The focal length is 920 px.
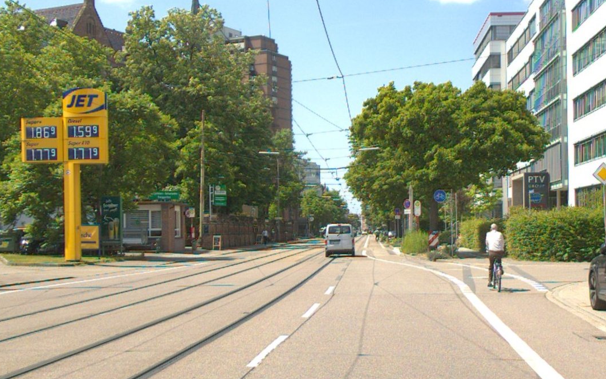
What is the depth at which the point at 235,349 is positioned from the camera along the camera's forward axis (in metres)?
12.0

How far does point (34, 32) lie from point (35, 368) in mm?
68046

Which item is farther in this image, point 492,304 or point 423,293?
point 423,293

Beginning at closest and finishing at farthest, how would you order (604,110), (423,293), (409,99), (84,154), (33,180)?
(423,293) → (84,154) → (33,180) → (409,99) → (604,110)

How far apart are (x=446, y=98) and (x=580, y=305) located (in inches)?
1230

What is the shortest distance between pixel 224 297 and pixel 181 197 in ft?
194

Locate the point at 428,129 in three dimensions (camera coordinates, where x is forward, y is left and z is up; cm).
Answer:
(4651, -638, 292)

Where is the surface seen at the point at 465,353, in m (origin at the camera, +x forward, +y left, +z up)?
(11.54, -2.07, -1.99)

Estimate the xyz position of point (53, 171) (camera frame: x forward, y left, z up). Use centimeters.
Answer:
(4989, 1315, 90)

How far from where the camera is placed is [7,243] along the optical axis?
5458 centimetres

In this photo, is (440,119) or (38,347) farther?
(440,119)

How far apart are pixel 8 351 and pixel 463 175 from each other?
131 ft

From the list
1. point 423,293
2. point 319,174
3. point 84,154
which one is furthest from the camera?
point 319,174

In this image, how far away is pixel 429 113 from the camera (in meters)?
46.5

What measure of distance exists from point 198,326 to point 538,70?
6698 cm

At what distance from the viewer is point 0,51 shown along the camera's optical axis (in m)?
66.0

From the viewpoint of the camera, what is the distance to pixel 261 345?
1239cm

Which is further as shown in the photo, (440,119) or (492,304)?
(440,119)

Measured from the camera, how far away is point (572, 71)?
66.6 metres

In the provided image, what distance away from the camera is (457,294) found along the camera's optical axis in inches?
852

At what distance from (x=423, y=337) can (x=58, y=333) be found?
5.55 meters

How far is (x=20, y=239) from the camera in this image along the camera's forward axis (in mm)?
55002

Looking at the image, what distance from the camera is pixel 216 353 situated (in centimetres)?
1162
